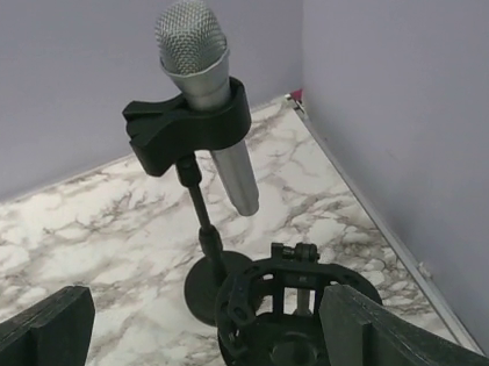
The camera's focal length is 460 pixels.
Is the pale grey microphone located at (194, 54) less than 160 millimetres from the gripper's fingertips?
no

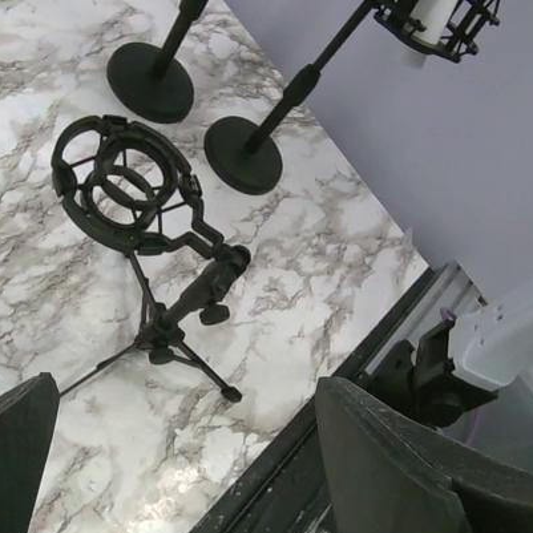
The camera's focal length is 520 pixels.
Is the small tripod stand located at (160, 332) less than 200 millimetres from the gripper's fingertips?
no

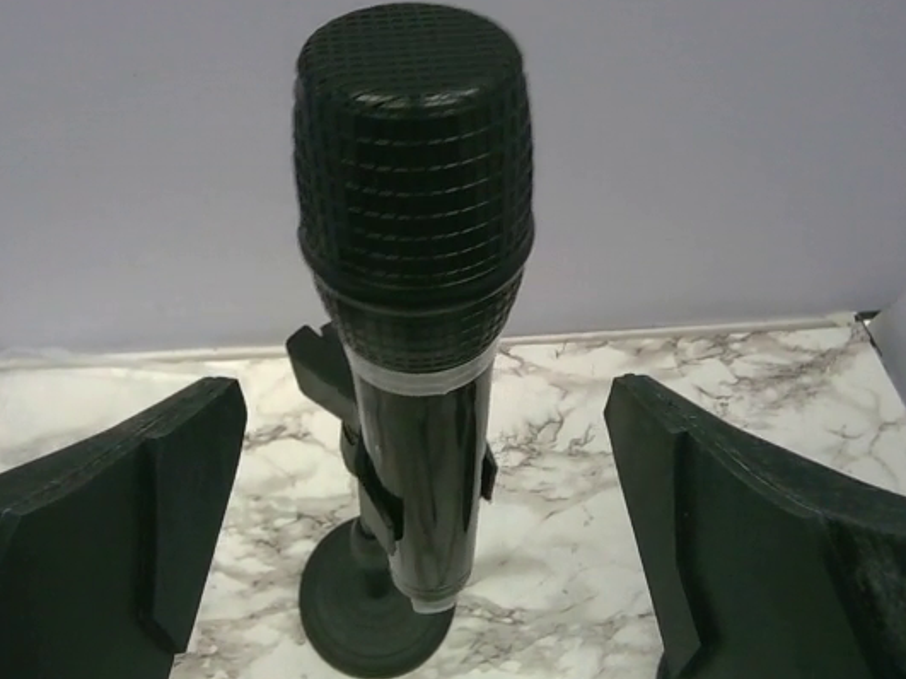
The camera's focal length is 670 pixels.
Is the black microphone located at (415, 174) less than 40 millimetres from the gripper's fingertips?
no

